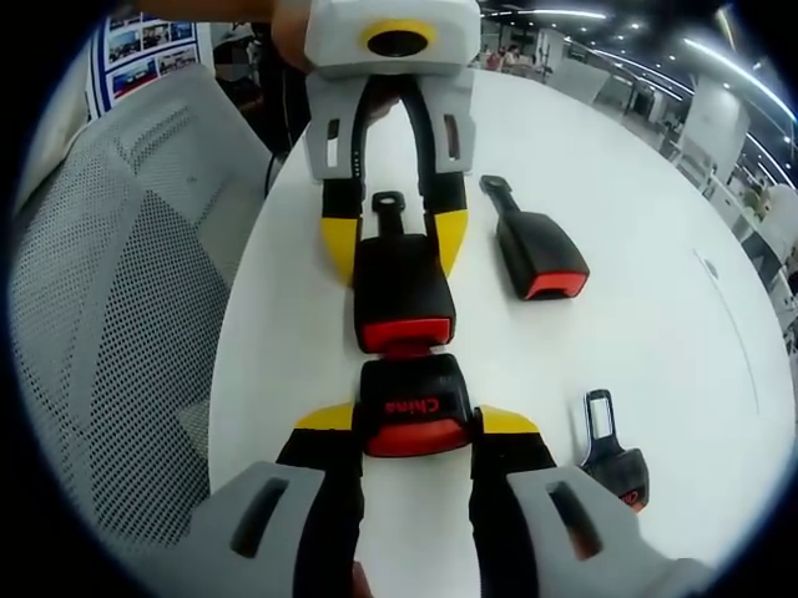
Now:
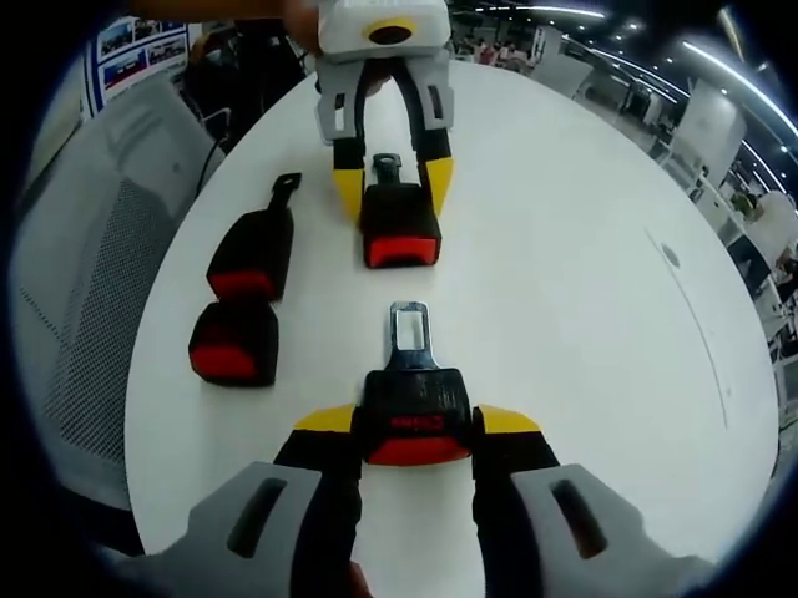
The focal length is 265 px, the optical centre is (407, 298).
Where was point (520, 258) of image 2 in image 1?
[621, 281]
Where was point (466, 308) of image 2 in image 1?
[601, 332]
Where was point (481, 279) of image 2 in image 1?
[603, 304]
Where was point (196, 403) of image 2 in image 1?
hidden
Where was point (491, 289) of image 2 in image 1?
[612, 313]
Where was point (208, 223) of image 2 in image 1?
[291, 239]
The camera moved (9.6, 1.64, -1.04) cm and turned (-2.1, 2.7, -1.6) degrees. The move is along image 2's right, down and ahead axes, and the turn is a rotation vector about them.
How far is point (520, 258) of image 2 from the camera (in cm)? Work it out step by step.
Same point in image 1: (621, 281)
Lens distortion: too large to triangulate
Depth ≈ 20.6 cm
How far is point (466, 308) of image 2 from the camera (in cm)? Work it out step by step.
Same point in image 1: (601, 332)
Lens distortion: too large to triangulate
Depth ≈ 17.5 cm
